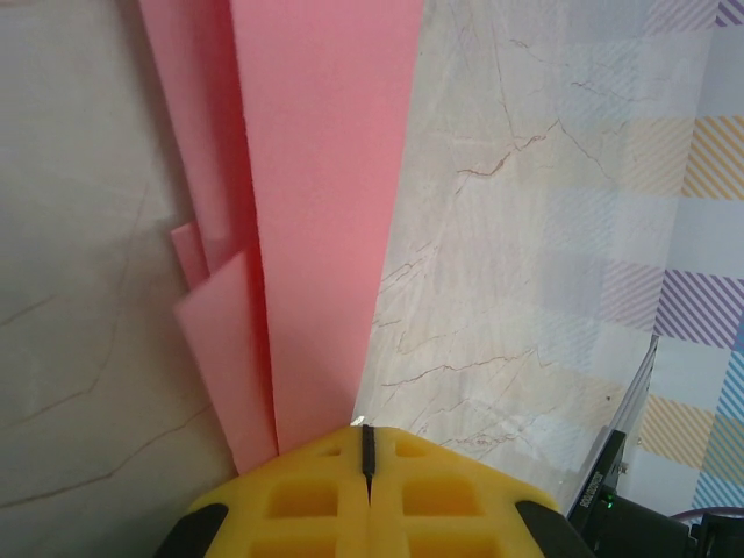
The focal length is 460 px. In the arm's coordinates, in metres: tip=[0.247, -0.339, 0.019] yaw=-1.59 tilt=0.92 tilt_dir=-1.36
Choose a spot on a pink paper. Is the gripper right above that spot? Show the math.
Pink paper: at (327, 64)
Spot straight below the gripper: (351, 444)
Gap right in the image ~ -0.009 m
Gap up in the image ~ 0.071 m
Image right, in the arm's axes = (cos(yaw), sin(yaw)) = (cos(-1.59), sin(-1.59)) = (-0.019, -1.000)
Image up, in the arm's axes = (-sin(yaw), cos(yaw)) = (1.000, -0.019)
Move = gap right * image right + gap up * image up = -0.009 * (-0.019, -1.000) + 0.071 * (1.000, -0.019) = (0.071, 0.008) m
New position = tip + move = (0.247, -0.339) + (0.071, 0.008) = (0.318, -0.331) m
Length of the move = sqrt(0.071**2 + 0.008**2) = 0.071 m
Lined up (within 0.02 m)? 0.071 >= 0.02, so no
